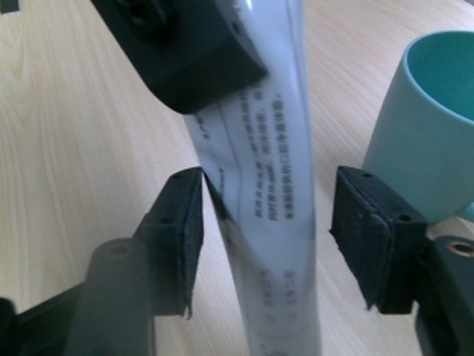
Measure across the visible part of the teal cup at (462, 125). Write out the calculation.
Real span ~ 11.5 cm
Endpoints: (462, 32), (462, 216)
Span in the image = 216 - 32 = 184 px
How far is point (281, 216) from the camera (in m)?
0.103
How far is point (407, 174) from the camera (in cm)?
19.7
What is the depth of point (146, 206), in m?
0.239
